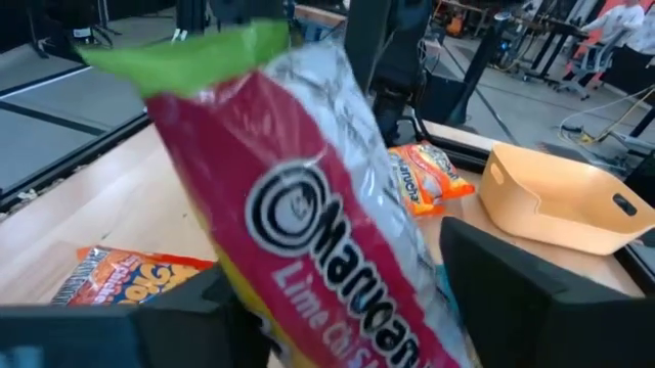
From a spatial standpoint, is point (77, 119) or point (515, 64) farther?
point (515, 64)

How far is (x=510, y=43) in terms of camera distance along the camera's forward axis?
4669 millimetres

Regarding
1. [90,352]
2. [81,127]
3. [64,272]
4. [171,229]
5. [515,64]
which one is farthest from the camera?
[515,64]

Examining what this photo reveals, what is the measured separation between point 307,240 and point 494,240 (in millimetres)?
55

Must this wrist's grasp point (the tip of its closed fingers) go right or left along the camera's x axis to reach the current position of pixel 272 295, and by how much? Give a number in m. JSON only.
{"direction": "left", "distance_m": 0.021}

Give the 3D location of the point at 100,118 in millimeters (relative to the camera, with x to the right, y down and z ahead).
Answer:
(-1316, -385, 1915)

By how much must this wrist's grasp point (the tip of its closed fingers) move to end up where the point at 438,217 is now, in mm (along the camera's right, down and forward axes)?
(140, 26, 341)

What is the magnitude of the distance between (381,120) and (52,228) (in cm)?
46.5

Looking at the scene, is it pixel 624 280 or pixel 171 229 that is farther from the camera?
pixel 624 280

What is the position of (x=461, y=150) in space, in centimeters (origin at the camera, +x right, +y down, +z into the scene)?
(24.6, -6.2, 61.3)

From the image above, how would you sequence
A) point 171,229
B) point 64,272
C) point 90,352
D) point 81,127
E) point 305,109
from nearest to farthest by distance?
point 90,352 → point 305,109 → point 64,272 → point 171,229 → point 81,127

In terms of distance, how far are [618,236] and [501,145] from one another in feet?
0.614

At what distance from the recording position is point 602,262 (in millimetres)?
450

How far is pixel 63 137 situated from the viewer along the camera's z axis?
1.702 m

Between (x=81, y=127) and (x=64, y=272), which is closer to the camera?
(x=64, y=272)

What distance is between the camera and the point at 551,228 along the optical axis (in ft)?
1.412

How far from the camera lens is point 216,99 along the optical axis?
53mm

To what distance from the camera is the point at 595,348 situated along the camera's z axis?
0.164ft

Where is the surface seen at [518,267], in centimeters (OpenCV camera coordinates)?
(4.1, 1.8, 7.0)

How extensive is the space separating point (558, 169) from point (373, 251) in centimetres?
57.9

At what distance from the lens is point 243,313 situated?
0.066m

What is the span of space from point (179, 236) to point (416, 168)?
30.8 cm

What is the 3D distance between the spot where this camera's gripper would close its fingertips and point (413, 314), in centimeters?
4.0

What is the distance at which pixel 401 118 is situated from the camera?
600 millimetres

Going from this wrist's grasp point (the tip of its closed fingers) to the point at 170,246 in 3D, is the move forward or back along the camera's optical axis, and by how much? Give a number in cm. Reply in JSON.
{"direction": "forward", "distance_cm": 20.7}

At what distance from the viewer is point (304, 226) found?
5.9cm
